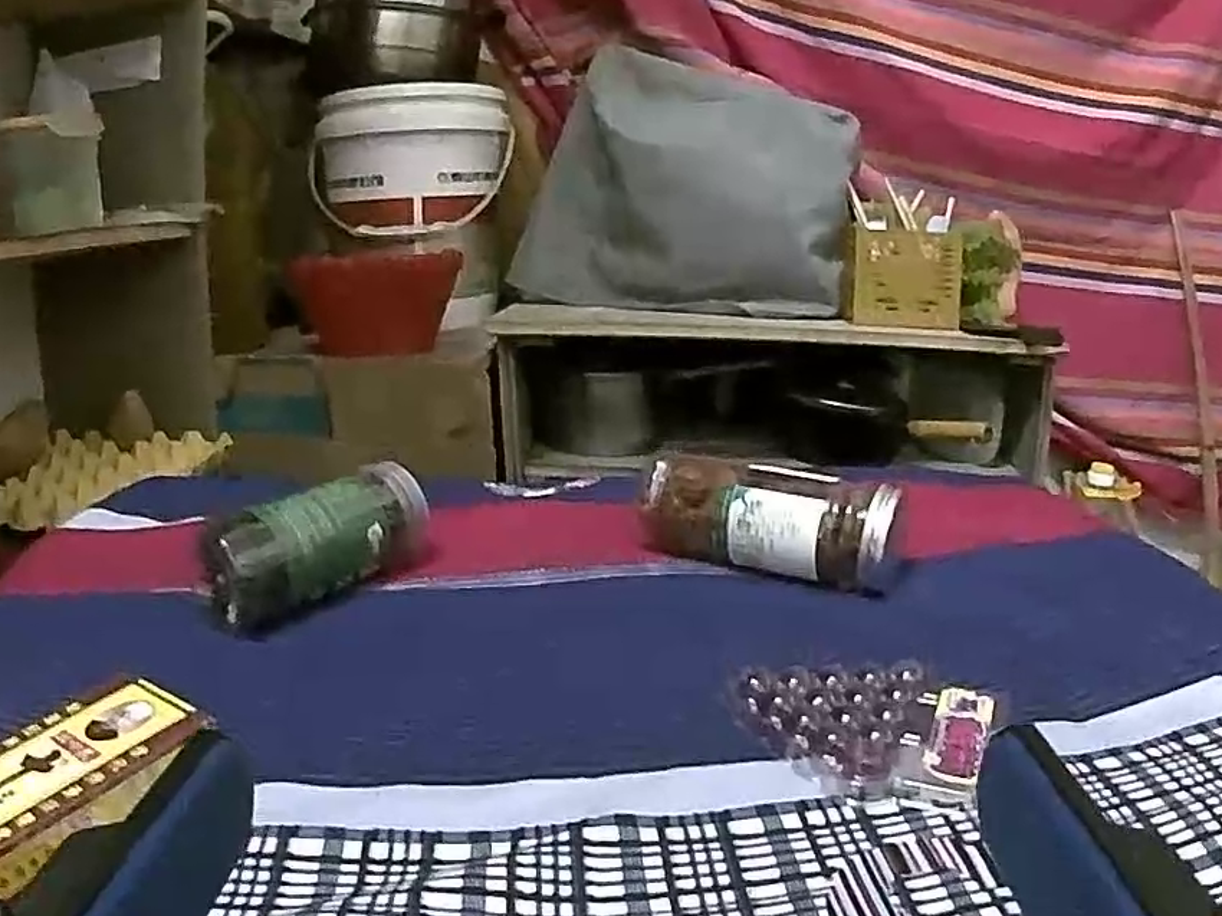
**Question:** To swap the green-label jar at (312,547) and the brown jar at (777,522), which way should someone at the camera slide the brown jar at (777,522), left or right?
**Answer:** left

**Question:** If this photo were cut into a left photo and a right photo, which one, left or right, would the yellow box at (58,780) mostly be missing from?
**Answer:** right

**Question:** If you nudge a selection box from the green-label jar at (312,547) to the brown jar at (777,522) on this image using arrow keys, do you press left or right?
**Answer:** right

